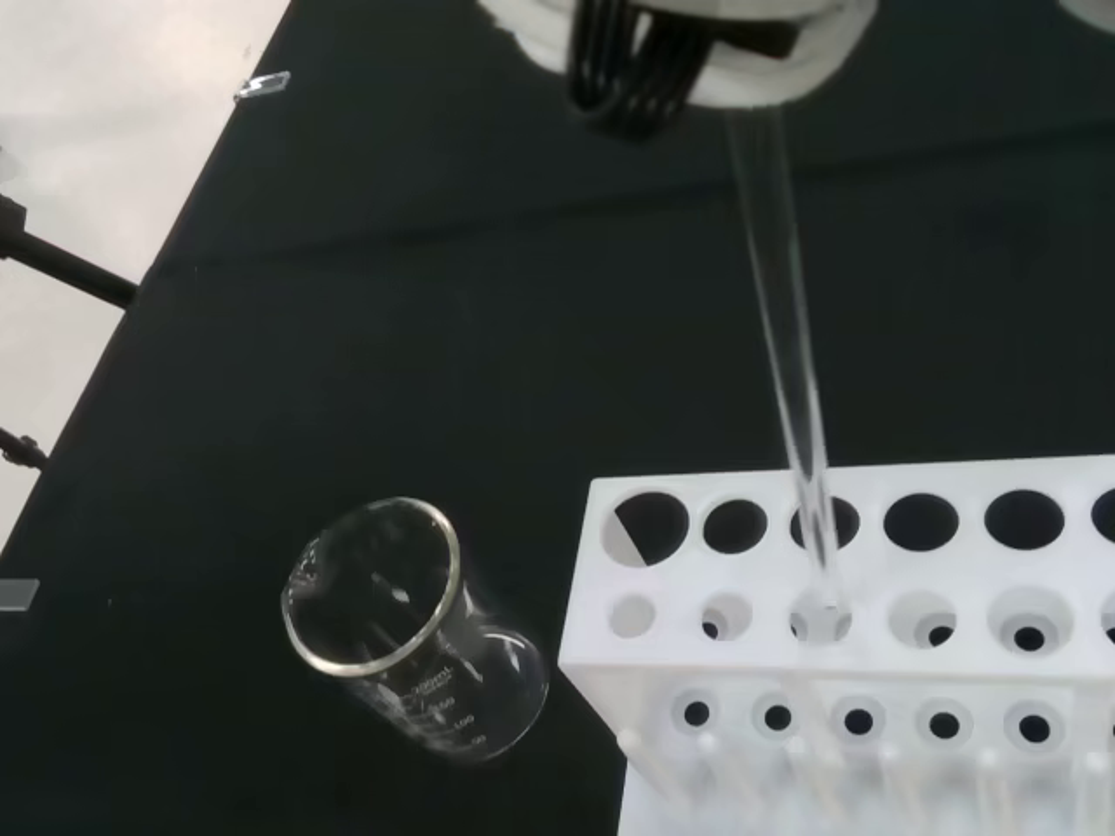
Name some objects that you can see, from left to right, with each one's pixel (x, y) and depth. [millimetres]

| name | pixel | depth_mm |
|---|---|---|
| clear glass beaker | [382, 601] | 419 |
| white test tube rack | [969, 685] | 300 |

